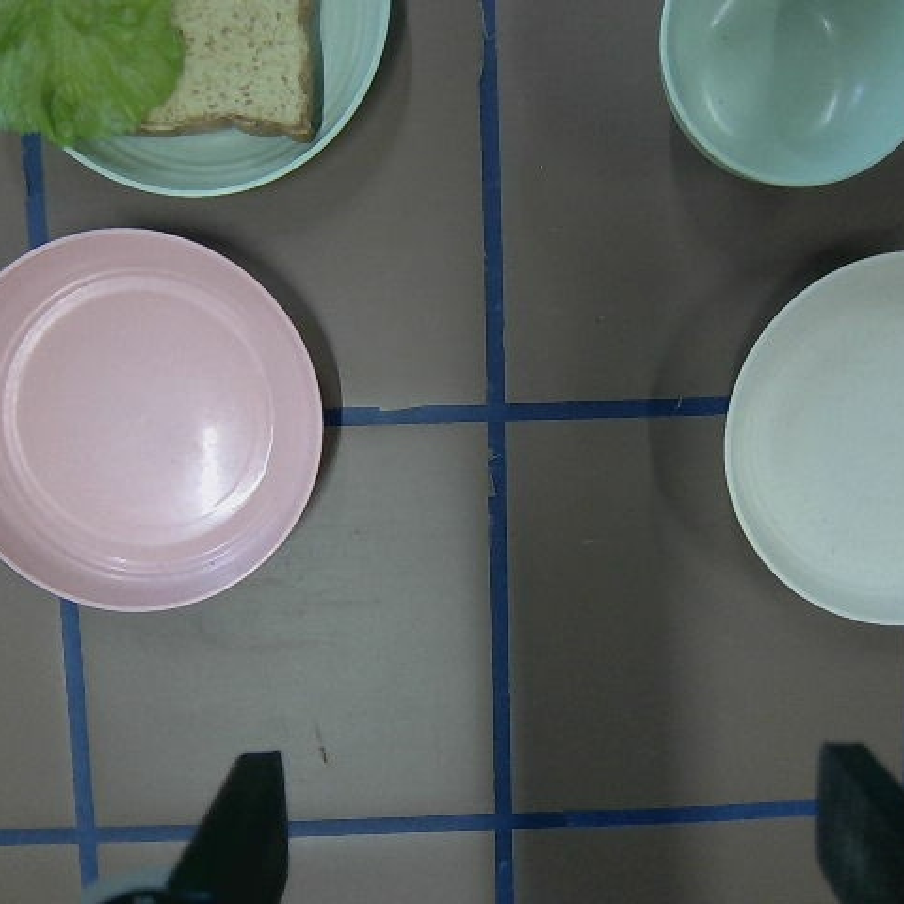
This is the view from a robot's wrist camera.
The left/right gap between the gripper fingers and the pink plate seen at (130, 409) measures 204 millimetres to the left.
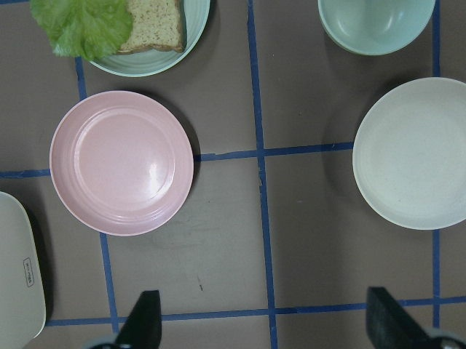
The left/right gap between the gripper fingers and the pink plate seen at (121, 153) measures 176 millimetres to the left.
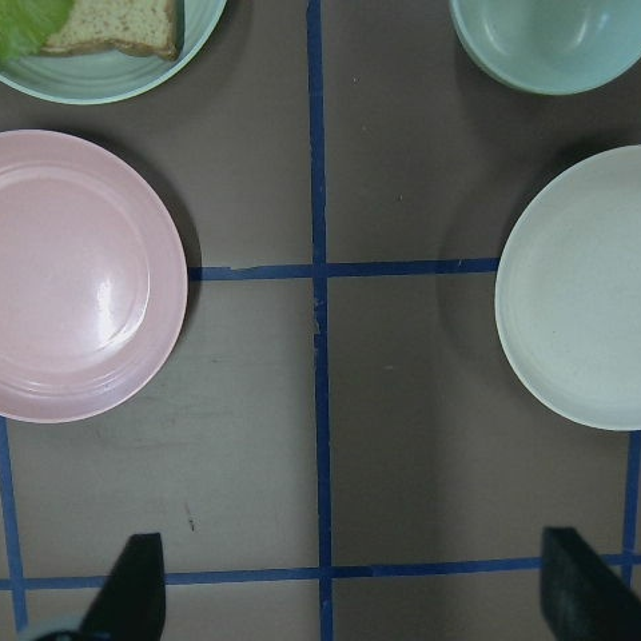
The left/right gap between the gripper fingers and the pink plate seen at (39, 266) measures 200 millimetres to the left.
